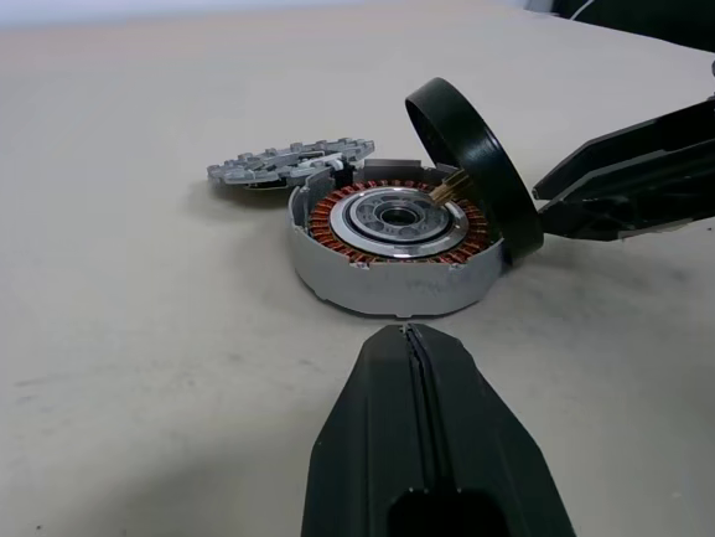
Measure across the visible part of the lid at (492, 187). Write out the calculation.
Physical span ≈ 8.1 cm
Endpoints: (418, 88), (538, 248)
Span in the image = √((538 − 418)² + (248 − 88)²) = 200 px
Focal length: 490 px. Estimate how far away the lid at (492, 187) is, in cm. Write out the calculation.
Distance = focal length × physical span / span in the image = 490 × 8.1 / 200 = 19.8 cm
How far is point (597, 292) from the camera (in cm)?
21.0
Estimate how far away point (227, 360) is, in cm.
17.0
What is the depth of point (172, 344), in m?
0.175
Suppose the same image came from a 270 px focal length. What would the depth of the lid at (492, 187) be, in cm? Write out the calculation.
Distance = focal length × physical span / span in the image = 270 × 8.1 / 200 = 10.9 cm
